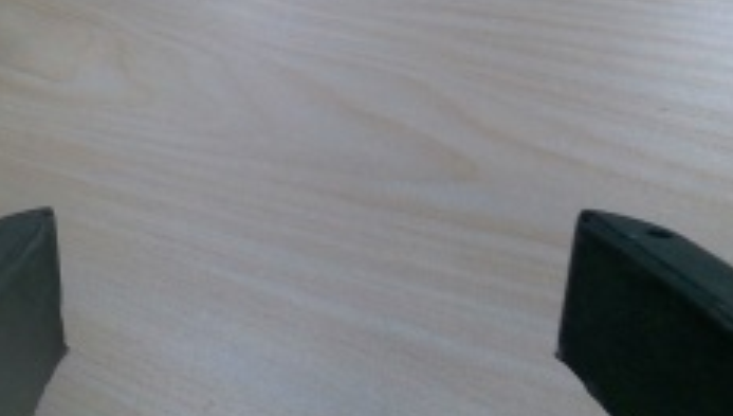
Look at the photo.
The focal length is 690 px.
what's the gap in depth from point (x=442, y=214) to point (x=128, y=52)
1. 118 mm
2. 56 mm
3. 81 mm
4. 38 mm
-> 4. 38 mm
Is point (x=417, y=401) at less than 120 mm from the camera?
1. Yes
2. No
-> 2. No
Checking: how far is point (x=512, y=230) from my camera right now?
1. 255 mm
2. 171 mm
-> 2. 171 mm
Range to point (x=410, y=379)?
1. 71 mm
2. 34 mm
3. 148 mm
-> 3. 148 mm
Range to point (x=531, y=166)?
1. 183 mm
2. 127 mm
3. 88 mm
-> 1. 183 mm
How far from the camera would you say point (x=52, y=61) is?
1. 210 mm
2. 434 mm
3. 49 mm
4. 102 mm
-> 1. 210 mm
